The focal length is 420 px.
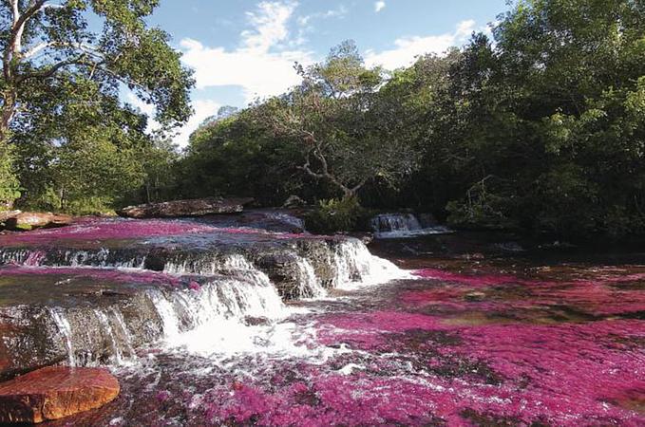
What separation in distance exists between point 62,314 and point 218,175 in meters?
32.3

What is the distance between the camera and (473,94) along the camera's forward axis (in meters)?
21.8

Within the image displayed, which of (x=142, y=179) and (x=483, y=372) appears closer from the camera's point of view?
(x=483, y=372)

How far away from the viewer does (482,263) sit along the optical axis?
45.9ft

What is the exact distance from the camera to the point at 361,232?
21000 mm

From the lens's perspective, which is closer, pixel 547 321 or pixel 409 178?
pixel 547 321

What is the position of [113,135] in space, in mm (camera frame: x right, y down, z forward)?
(-8435, -3163, 17062)

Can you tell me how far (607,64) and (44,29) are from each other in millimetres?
21294

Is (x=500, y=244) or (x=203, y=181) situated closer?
(x=500, y=244)

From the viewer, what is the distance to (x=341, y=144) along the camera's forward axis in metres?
24.1

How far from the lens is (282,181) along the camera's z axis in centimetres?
3166

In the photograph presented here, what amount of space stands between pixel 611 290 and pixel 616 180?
8.41 m

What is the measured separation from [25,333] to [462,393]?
548cm

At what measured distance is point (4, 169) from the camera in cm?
1617

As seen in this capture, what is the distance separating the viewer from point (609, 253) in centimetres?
1498

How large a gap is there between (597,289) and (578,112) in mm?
9967

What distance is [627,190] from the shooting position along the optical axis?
15.9 metres

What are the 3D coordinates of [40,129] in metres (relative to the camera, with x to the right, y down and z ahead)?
(-12.25, -3.65, 18.36)

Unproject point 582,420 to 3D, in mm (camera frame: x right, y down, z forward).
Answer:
(2564, 2044, 4164)

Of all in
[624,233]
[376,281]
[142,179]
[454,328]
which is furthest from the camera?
[142,179]

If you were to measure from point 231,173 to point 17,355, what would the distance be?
1206 inches

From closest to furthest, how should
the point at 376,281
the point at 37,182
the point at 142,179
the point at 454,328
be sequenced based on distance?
the point at 454,328, the point at 376,281, the point at 37,182, the point at 142,179

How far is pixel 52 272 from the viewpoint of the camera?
859 cm
